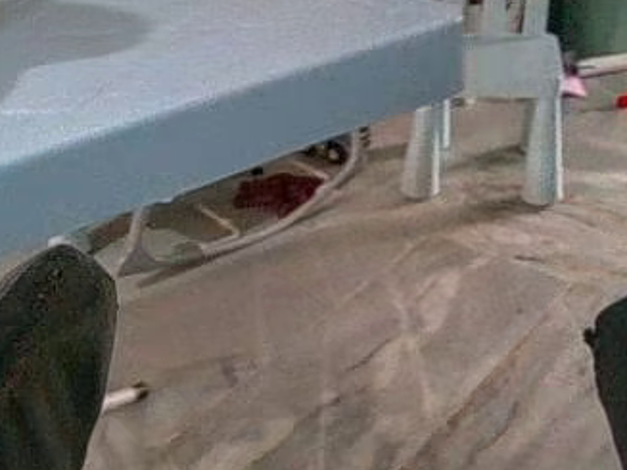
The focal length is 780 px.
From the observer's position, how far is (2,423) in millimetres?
65

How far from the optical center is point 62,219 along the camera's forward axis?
35.0cm

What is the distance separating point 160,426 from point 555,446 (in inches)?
23.41

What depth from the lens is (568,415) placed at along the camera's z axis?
1168mm

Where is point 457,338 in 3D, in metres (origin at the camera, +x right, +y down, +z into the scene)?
(0.243, 0.178, 1.326)

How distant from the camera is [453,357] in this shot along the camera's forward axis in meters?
1.289

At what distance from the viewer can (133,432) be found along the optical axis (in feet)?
3.901

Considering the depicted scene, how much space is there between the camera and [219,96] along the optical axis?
1.253 feet

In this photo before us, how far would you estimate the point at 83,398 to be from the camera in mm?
86

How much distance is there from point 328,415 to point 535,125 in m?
0.775

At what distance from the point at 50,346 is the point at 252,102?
0.322 meters

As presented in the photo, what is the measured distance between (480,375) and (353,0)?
873mm

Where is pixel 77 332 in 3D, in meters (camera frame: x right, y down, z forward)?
(-0.026, 0.011, 0.084)

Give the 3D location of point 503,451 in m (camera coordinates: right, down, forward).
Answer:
(0.273, 0.313, 1.114)

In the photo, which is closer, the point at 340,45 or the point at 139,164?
the point at 139,164

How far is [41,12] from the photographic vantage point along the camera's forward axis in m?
0.531

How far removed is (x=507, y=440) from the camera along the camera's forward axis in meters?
1.131

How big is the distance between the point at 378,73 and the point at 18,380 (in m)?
0.372

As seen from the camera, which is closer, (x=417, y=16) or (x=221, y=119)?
(x=221, y=119)

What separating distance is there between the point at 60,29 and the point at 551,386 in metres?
0.973

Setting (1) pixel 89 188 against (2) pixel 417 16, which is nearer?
(1) pixel 89 188
